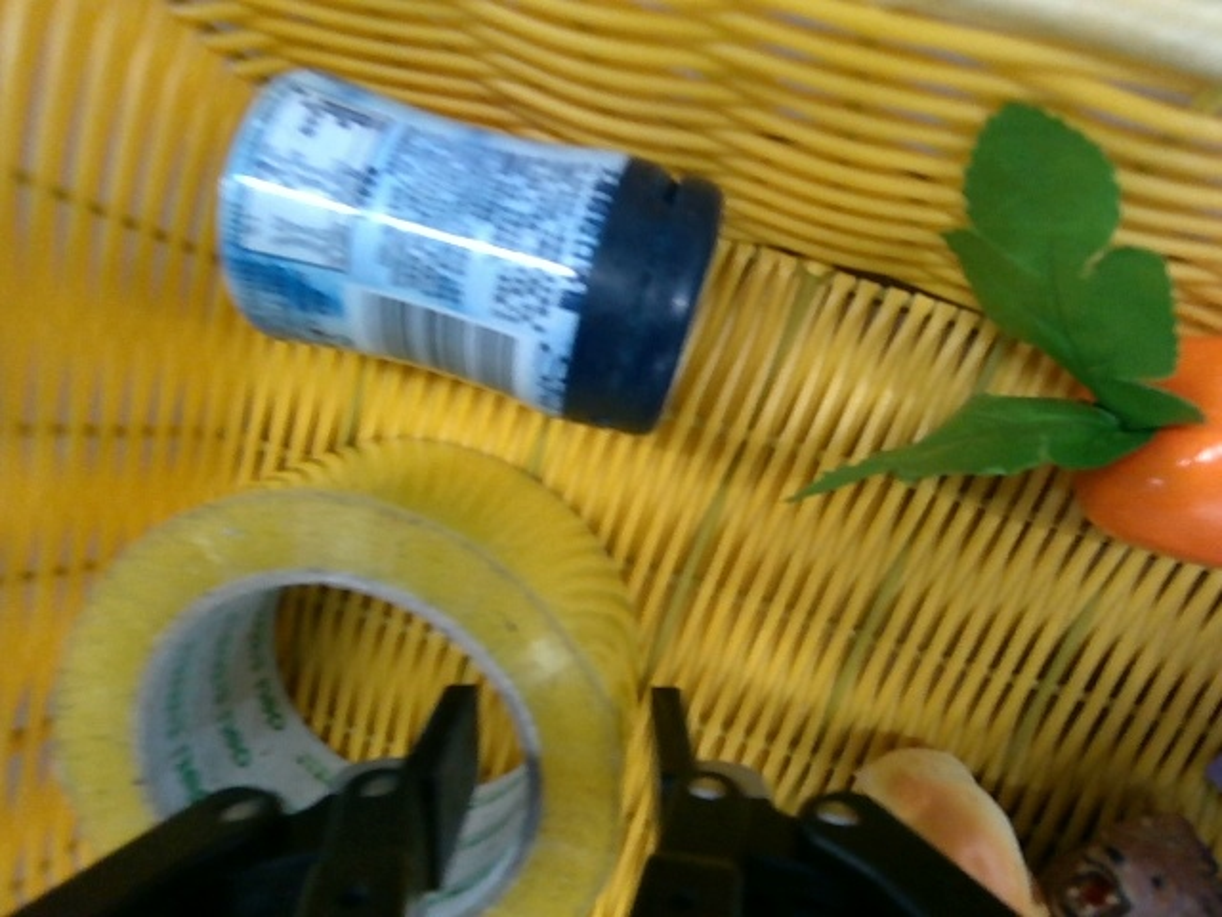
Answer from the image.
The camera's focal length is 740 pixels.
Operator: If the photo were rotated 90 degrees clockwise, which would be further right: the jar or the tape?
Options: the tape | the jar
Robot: the jar
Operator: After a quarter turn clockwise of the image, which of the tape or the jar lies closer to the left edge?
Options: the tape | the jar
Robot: the tape
